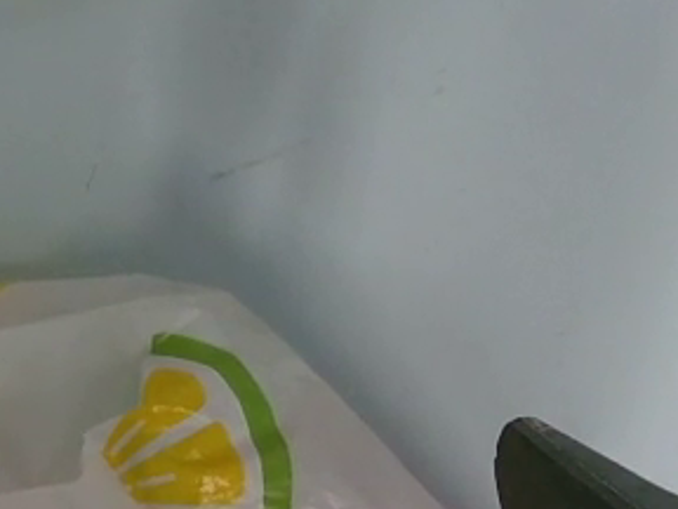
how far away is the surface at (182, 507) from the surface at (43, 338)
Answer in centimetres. 5.5 centimeters
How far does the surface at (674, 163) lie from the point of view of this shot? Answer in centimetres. 30.5 centimeters
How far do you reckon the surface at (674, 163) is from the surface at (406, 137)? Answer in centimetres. 8.7 centimeters
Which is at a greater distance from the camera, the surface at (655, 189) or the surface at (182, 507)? the surface at (655, 189)
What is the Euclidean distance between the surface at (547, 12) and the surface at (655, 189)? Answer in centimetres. 6.7 centimeters
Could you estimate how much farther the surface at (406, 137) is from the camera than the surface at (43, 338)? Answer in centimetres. 6.5 centimeters
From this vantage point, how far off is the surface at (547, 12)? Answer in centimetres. 28.9 centimeters
